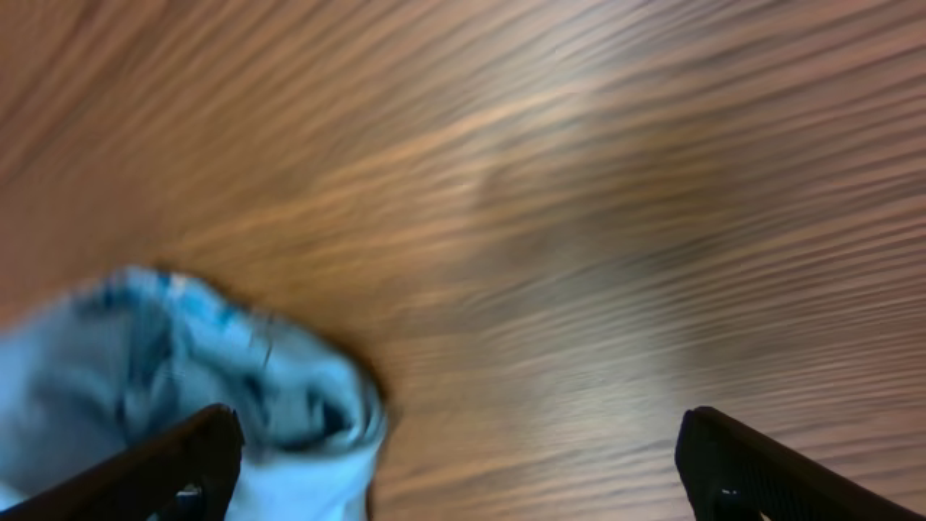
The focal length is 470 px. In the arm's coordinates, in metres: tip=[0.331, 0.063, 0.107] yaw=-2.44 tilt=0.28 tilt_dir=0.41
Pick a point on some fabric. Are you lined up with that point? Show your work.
Fabric: pixel (142, 349)
Where the gripper would land: (532, 249)
Error right in the image ≈ -0.208 m
Error up in the image ≈ -0.071 m
Image right, in the arm's axes = (cos(yaw), sin(yaw)) = (cos(-2.44), sin(-2.44)) = (-0.764, -0.645)
Image up, in the arm's axes = (-sin(yaw), cos(yaw)) = (0.645, -0.764)
Move = error right × image right + error up × image up = -0.208 × (-0.764, -0.645) + (-0.071) × (0.645, -0.764) = (0.113, 0.188) m
Goal = tip + move = (0.331, 0.063) + (0.113, 0.188) = (0.444, 0.251) m
Length of the move = √(0.113² + 0.188²) = 0.219 m
Lined up (within 0.02 m)? 0.219 ≥ 0.02, so no
